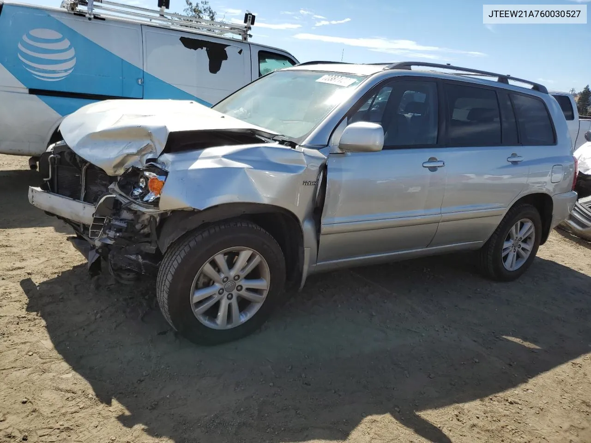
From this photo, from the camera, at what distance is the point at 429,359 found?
3303 millimetres

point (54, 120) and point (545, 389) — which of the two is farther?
point (54, 120)

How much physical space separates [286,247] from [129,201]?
1.11 meters

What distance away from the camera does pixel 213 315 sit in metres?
3.11

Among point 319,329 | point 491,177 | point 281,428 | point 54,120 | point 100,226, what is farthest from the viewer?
point 54,120

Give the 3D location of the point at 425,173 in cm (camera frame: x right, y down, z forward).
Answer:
(101, -37, 370)

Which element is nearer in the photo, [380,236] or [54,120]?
[380,236]

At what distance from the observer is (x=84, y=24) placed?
5.83 m

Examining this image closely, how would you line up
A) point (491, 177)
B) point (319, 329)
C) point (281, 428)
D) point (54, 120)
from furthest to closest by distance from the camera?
point (54, 120), point (491, 177), point (319, 329), point (281, 428)

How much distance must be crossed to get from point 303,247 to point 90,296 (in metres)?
1.63

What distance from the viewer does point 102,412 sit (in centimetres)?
242

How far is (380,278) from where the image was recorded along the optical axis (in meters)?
4.52

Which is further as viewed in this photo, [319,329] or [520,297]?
[520,297]

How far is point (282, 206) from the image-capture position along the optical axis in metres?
3.04

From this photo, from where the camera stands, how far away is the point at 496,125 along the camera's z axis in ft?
14.2

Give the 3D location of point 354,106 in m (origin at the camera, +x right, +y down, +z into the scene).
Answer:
(0.43, -0.83, 3.43)

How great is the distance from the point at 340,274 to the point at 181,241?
1966 mm

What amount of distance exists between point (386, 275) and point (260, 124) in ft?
6.41

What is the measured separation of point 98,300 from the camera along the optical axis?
3455 millimetres

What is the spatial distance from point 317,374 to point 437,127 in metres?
2.22

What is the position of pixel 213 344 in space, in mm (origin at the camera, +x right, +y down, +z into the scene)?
(-534, 798, 3070)

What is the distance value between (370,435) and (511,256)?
3025 millimetres

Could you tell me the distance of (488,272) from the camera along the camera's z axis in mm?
4762
